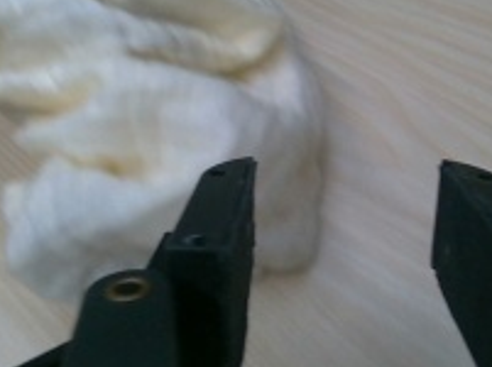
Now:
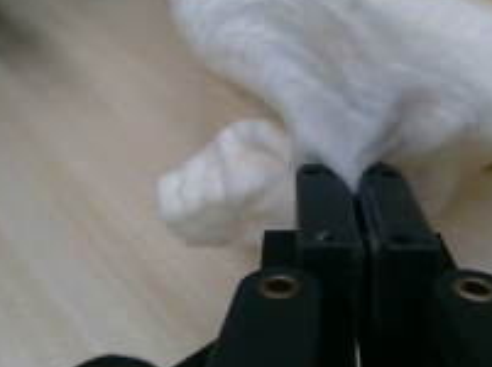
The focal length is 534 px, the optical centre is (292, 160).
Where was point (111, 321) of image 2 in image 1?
[9, 341]
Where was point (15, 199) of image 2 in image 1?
out of view
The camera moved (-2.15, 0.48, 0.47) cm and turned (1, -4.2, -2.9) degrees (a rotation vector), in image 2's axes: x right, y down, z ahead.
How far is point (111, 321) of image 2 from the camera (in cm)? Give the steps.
In image 1: (9, 341)
Lens distortion: small
With the camera's turn undone = (9, 341) rotated by (-1, 4.2, 2.9) degrees = (47, 332)
Parallax in x = 47 - 111 = -64 px
Pixels from centre = 47 - 292 = -245 px
Depth = (focal length × move right - pixels from centre × move ahead) / parallax = (534 × (-2.15) - (-245) × 0.47) / (-64) = (-1148.1 - (-115.15)) / (-64) = -1032.95 / (-64) = 16.1 cm
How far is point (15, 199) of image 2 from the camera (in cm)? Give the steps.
In image 1: out of view, so can't triangulate
Depth ≈ 19.1 cm
